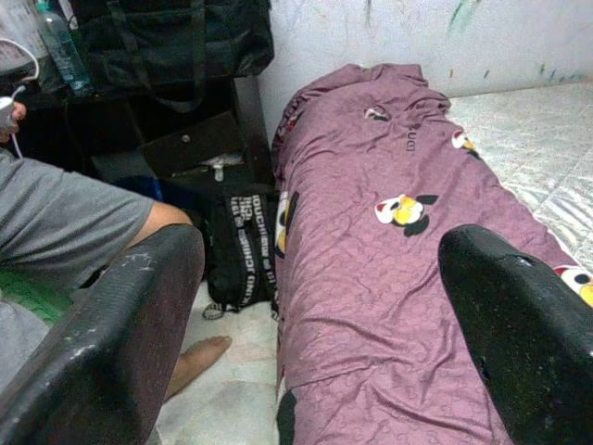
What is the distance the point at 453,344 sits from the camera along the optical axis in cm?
47.8

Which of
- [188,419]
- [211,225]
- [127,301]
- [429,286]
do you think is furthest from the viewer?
[211,225]

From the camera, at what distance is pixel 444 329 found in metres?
0.50

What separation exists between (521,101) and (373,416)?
1157 mm

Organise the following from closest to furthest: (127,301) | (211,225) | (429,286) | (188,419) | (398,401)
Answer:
(127,301), (398,401), (429,286), (188,419), (211,225)

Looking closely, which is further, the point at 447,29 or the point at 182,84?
the point at 447,29

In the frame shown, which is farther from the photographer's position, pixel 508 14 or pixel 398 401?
pixel 508 14

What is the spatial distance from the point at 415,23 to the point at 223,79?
26.97 inches

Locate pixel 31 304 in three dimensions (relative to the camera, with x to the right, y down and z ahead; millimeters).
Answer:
(-468, 147, 664)

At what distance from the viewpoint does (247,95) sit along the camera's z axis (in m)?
1.08

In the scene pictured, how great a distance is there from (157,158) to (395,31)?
0.84m

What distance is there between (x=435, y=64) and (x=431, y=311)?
1.01 metres

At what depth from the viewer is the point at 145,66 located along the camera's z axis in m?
0.88

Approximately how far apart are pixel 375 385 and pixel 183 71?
0.78m

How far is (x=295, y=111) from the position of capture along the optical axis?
1.24 meters

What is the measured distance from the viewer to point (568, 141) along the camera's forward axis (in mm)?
926

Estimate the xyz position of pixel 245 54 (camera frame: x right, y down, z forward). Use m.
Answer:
(-0.123, -0.396, 0.893)

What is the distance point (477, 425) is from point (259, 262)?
774 millimetres

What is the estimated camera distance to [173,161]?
105.6 centimetres

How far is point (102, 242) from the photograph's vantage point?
0.67m

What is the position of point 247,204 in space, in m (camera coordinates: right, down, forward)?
(-0.142, -0.048, 1.093)

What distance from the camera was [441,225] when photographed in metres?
0.68

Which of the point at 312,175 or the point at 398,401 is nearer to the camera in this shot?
the point at 398,401
